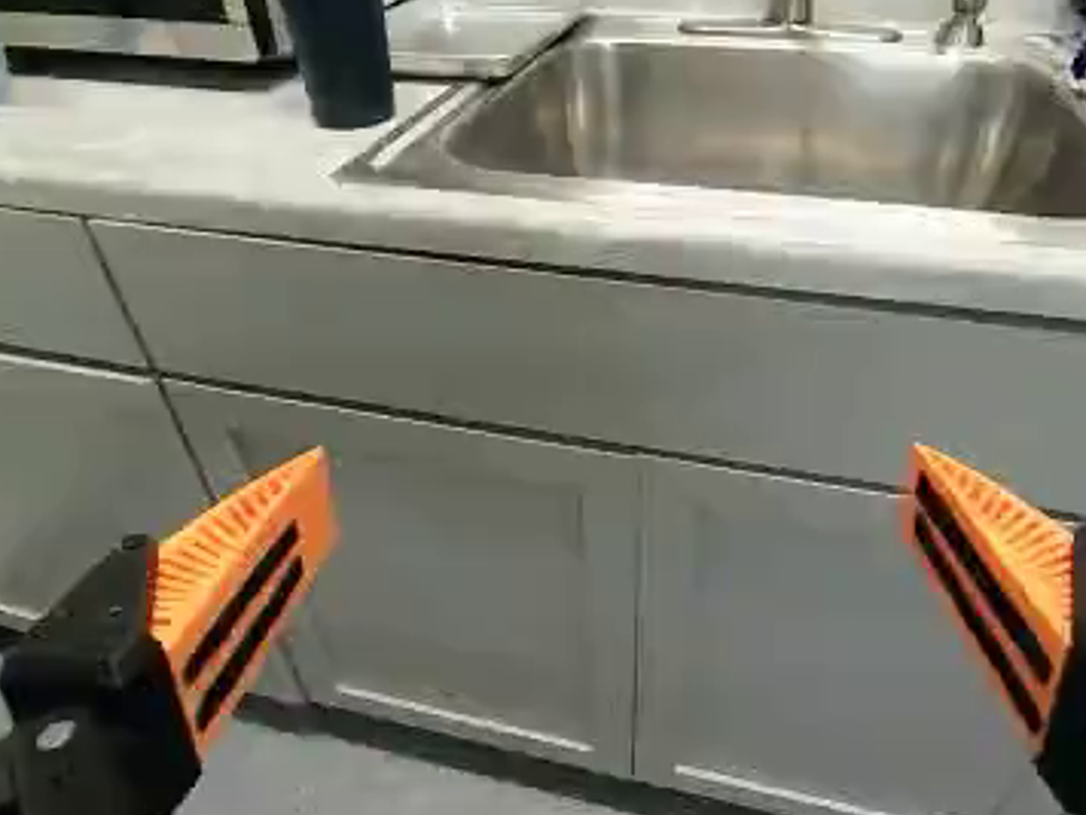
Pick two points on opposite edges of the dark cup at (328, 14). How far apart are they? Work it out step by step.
Physical span: about 7.2 cm
Opposite edges: (288, 21), (382, 5)
Apparent span = sqrt((382 - 288)^2 + (21 - 5)^2) = 95 px
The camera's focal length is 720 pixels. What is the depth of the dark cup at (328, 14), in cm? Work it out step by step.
Distance from the camera = focal length * physical span / apparent span = 720 * 7.2 / 95 = 54.6 cm
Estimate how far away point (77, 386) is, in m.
0.659
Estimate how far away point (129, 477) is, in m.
0.714
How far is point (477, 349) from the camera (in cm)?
53.1
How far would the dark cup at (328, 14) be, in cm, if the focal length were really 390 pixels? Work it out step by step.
Distance from the camera = focal length * physical span / apparent span = 390 * 7.2 / 95 = 29.6 cm
